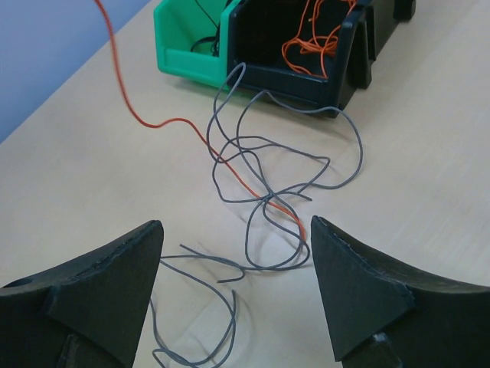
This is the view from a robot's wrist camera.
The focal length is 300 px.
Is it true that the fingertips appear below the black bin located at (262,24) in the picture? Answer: Yes
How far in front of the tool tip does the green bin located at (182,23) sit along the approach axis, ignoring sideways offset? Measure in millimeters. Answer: About 280 mm
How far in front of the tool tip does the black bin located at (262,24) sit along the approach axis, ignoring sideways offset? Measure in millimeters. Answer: About 215 mm
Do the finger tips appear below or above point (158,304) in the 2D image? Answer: Above
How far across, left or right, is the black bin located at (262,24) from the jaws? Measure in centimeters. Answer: 2.2 cm right
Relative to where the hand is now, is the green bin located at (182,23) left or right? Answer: Left
